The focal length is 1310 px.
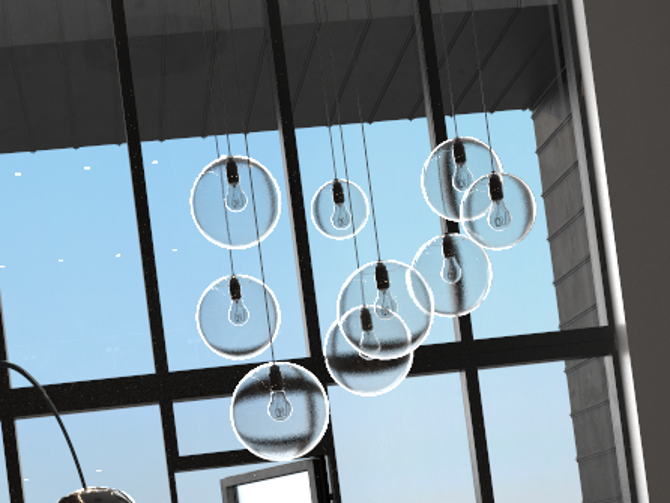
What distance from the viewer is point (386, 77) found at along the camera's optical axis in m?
7.89

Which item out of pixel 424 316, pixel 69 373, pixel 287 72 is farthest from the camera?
pixel 287 72

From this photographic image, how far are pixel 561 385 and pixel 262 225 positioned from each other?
4.40m

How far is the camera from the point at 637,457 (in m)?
7.34

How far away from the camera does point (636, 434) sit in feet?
24.1

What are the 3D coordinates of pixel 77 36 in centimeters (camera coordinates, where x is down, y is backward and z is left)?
(-116, -768, 143)

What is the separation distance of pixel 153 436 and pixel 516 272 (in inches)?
89.3

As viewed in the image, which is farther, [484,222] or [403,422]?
[403,422]

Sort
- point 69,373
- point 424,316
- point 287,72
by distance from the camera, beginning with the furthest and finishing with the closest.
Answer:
point 287,72, point 69,373, point 424,316

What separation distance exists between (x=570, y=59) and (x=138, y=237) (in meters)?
2.69

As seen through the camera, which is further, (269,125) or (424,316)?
(269,125)

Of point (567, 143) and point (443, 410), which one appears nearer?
point (443, 410)

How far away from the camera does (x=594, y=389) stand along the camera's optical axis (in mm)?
7606

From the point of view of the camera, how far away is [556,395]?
24.8ft

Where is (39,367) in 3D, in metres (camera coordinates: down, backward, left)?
(0.62, -7.18, 1.61)

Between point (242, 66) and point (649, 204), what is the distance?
2404 mm

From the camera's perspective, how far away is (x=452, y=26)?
8.02 meters

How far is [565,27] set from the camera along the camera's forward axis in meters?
8.07

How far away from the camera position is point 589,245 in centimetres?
782

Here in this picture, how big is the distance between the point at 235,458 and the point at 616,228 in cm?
248

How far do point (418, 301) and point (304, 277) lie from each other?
423 cm

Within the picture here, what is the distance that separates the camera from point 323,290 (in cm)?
752

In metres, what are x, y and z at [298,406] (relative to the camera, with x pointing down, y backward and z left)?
(0.36, -3.09, 0.09)
